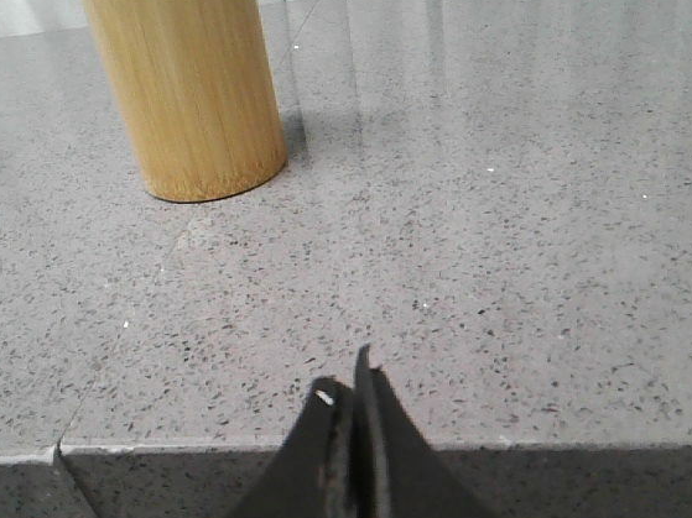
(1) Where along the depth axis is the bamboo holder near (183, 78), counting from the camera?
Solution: approximately 0.279 meters
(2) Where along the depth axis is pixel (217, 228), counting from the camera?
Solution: approximately 0.291 meters
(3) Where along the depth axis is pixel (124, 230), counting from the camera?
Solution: approximately 0.301 meters
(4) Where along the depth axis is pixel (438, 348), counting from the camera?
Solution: approximately 0.203 meters
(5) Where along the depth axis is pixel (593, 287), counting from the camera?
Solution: approximately 0.218 meters
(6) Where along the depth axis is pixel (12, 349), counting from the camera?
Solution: approximately 0.234 meters
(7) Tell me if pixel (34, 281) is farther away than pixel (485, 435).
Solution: yep
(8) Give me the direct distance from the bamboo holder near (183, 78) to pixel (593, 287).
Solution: approximately 0.196 meters
